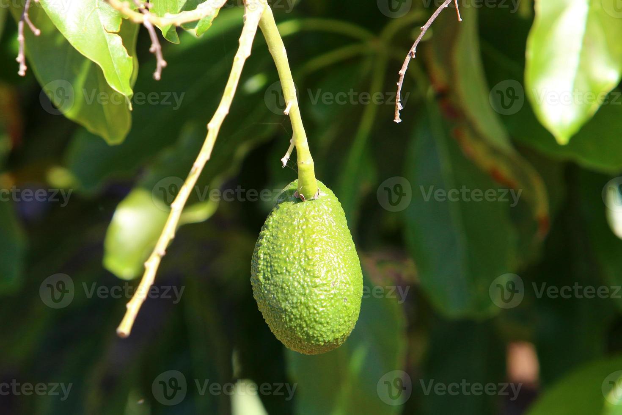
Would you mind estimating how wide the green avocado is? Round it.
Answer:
The width of the green avocado is 2 in.
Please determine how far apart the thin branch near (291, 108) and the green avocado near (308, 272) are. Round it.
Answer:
The thin branch near (291, 108) and the green avocado near (308, 272) sit about 3 in from each other.
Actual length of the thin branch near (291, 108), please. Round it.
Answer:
The physical length of the thin branch near (291, 108) comes to roughly 4 in.
